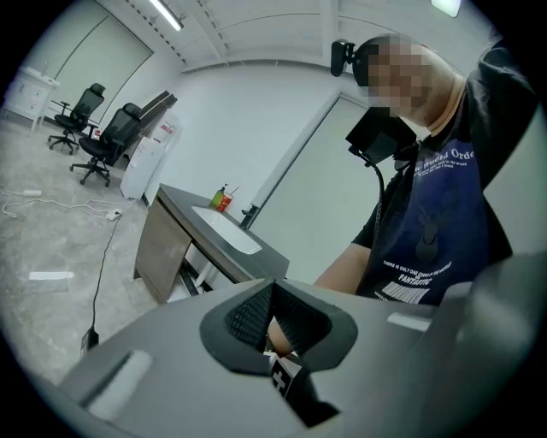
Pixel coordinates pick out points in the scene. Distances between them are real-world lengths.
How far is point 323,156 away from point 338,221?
58.2cm

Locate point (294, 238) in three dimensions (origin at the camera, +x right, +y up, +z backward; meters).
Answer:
(0.185, -0.192, -1.029)

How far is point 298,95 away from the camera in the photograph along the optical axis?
101.3cm

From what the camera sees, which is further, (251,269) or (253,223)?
(253,223)

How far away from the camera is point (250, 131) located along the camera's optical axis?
3.522 feet

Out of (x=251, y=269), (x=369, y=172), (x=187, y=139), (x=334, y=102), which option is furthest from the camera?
(x=187, y=139)

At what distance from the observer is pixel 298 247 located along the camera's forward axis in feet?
3.31

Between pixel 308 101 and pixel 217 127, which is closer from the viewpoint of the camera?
pixel 308 101

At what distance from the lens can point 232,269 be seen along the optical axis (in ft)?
1.44

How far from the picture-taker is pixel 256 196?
3.310 feet

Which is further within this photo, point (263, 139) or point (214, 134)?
point (214, 134)

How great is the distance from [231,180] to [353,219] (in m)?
1.05

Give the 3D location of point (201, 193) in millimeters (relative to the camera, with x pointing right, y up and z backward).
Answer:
(-653, 193, -1117)

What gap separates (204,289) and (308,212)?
98.4 centimetres

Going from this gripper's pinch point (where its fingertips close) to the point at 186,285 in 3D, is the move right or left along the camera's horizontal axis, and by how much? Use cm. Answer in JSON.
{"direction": "left", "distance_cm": 46.8}

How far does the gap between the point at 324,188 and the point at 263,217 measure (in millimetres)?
570

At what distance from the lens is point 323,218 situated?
98.7 cm

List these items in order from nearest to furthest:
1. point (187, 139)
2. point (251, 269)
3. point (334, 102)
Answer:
point (251, 269), point (334, 102), point (187, 139)

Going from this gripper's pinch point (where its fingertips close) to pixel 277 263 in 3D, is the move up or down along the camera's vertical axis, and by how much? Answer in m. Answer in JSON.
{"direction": "down", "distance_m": 0.209}

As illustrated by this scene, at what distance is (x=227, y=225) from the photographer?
0.81 metres

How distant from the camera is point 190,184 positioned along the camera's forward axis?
1.17 metres

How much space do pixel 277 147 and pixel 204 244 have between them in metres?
0.90

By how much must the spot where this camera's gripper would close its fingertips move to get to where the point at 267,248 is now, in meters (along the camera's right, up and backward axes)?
(-0.031, -0.165, -0.707)

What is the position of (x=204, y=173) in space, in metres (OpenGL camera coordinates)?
(-0.640, 0.397, -1.137)

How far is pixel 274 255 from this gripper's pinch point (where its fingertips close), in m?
0.68

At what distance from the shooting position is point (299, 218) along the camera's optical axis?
104.0 centimetres

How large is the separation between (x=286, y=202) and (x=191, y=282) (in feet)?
2.93
